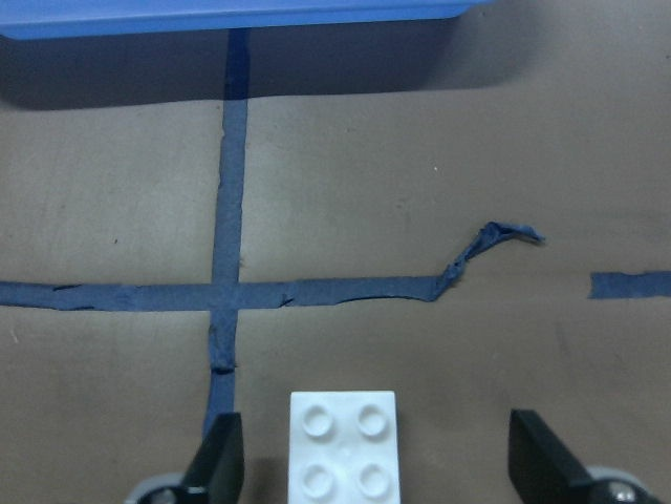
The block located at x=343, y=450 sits 0.6 in from the gripper's fingertips.
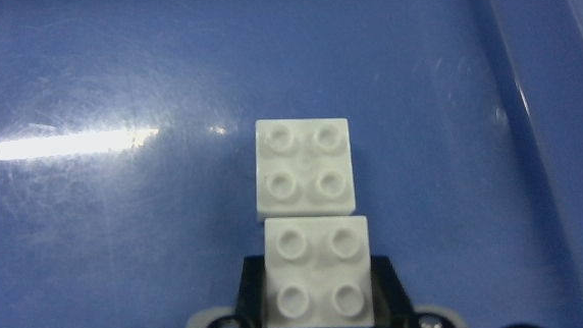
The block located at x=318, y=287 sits 0.7 in from the gripper's fingertips.
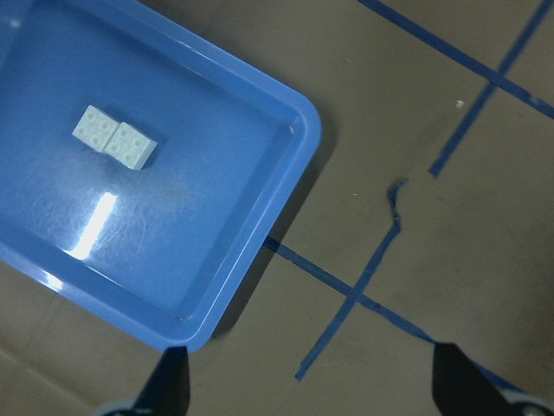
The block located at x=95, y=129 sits 12.1 in from the gripper's fingertips.
